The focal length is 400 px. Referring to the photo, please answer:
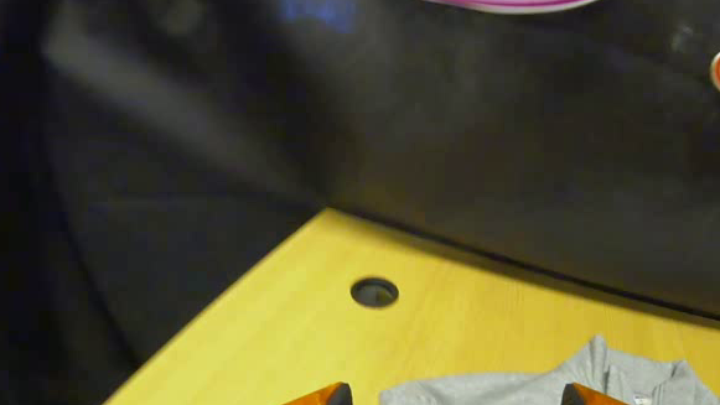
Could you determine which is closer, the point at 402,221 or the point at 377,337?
the point at 377,337

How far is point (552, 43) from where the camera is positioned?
26.2cm

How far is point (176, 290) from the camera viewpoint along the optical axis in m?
0.566

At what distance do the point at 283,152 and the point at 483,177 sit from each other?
8.74 inches

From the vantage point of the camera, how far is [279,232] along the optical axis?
514 millimetres

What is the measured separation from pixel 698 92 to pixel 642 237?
0.175m

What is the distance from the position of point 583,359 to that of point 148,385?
0.413 metres

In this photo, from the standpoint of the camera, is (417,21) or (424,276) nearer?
(417,21)

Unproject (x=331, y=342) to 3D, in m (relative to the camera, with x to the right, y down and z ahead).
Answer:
(-0.032, 0.146, 0.351)

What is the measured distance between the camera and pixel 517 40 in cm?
27.3

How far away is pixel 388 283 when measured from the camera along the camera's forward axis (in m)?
0.435

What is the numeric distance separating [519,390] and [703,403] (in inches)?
8.36

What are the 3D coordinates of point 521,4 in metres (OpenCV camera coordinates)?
(0.112, -0.177, 0.253)

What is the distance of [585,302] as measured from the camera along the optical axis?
1.359ft

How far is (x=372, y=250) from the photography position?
0.486 metres

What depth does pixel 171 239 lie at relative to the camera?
1.717 feet

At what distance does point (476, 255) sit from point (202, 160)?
37.2 cm

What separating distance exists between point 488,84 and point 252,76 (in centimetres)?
23.8

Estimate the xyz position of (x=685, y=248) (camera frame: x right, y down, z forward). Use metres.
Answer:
(0.323, 0.049, 0.297)

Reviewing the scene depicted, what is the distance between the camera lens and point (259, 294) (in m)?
0.404
